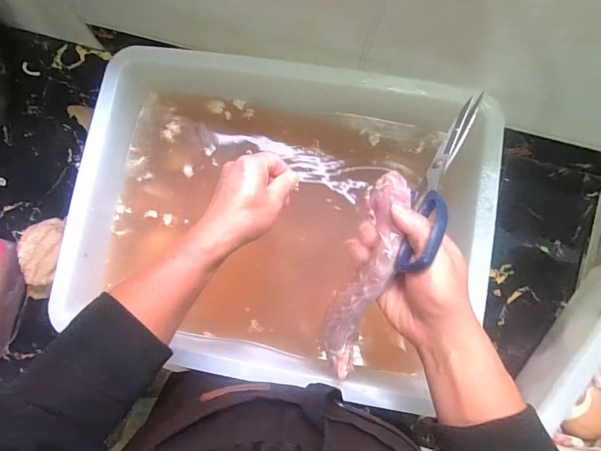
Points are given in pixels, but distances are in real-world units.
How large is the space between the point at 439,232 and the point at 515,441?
16.6 cm

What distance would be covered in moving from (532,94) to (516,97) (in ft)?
0.050

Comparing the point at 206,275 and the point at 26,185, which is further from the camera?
the point at 26,185

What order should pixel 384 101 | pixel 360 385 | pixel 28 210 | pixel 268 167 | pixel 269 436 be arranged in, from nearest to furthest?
pixel 269 436
pixel 268 167
pixel 360 385
pixel 384 101
pixel 28 210

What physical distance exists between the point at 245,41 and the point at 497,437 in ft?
1.768

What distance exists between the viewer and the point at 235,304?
0.552 metres

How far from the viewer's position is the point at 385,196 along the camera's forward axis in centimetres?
35.3

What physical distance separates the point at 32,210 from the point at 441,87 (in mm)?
627

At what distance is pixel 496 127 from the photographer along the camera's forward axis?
1.588 feet

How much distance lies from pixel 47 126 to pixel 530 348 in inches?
31.88

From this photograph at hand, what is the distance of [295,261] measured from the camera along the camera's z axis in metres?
0.530

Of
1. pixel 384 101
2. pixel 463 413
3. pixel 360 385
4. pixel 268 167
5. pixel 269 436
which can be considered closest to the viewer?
pixel 269 436

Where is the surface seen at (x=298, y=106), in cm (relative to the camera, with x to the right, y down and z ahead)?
(-0.6, -16.4, 54.3)

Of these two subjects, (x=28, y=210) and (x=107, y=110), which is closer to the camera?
(x=107, y=110)

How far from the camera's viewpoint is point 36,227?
0.551 meters

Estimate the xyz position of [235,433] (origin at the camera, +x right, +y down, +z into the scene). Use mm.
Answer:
(-52, 163, 295)

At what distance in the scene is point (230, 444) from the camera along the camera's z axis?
0.933 feet

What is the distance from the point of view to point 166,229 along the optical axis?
20.69 inches

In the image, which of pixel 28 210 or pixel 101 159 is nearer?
pixel 101 159

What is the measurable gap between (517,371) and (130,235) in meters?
0.578

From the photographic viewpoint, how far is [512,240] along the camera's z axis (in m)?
0.631

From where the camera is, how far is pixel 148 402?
318 millimetres

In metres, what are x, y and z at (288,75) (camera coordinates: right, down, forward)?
(-0.019, -0.199, 0.524)
